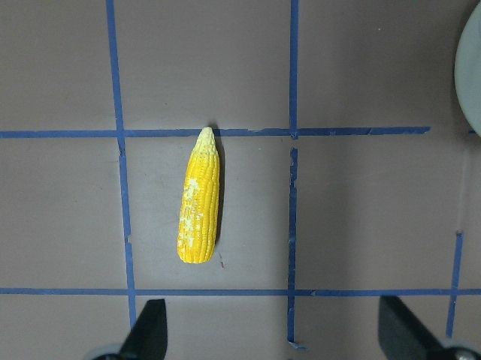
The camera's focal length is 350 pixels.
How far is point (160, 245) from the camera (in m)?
0.509
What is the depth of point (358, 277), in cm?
51.0
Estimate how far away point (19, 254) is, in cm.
51.6
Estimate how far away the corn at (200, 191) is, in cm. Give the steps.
Actual span: about 18.6 cm
Opposite edges: (194, 262), (206, 127)
Span in pixels = sqrt((206 - 194)^2 + (262 - 127)^2) = 136 px
Distance = focal length * actual span / span in pixels = 350 * 18.6 / 136 = 47.9 cm
